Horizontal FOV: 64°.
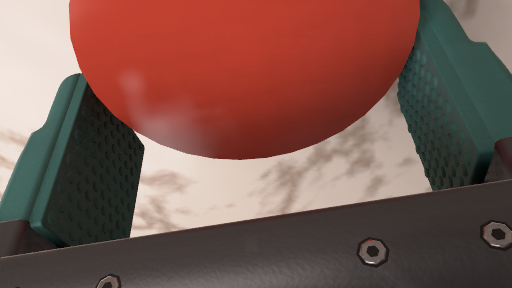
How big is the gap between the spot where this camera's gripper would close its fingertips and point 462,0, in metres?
0.127

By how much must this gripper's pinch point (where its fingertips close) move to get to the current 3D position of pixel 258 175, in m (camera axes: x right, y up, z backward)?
(0.003, -0.041, -0.158)

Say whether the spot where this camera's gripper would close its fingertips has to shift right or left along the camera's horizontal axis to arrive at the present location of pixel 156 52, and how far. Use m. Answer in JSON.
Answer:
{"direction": "left", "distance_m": 0.022}

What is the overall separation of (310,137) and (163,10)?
0.057m

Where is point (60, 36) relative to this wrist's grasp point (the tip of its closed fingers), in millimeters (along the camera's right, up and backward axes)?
(-90, 31, -60)

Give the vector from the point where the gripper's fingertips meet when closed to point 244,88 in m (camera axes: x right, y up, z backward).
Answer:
(-0.002, -0.004, 0.025)

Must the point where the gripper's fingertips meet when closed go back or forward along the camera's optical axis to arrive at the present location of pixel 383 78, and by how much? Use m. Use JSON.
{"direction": "back", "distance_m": 0.023}

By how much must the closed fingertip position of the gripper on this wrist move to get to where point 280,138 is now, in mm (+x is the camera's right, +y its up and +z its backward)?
(8, -17, 8)

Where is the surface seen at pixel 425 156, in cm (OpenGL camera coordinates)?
(4.8, -0.4, -11.5)

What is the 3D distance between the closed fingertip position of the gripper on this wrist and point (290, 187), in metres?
0.182

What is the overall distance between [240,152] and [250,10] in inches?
1.91

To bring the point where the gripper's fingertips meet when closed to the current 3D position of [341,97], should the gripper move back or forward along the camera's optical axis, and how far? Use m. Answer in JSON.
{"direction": "back", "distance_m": 0.019}

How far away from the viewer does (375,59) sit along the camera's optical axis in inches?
4.00

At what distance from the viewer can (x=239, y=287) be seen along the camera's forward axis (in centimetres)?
6.3

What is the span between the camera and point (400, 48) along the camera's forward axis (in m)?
0.100

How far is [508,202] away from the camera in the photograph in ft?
0.202

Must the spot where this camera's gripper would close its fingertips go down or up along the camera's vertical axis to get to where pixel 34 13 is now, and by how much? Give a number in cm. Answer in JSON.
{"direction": "up", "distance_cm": 3.9}

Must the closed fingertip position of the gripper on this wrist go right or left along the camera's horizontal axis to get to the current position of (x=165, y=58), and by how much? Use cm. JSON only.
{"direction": "left", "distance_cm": 2.1}

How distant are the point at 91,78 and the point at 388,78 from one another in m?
0.075

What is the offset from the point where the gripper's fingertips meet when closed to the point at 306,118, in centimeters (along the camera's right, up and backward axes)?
(1.5, -1.1, 1.4)
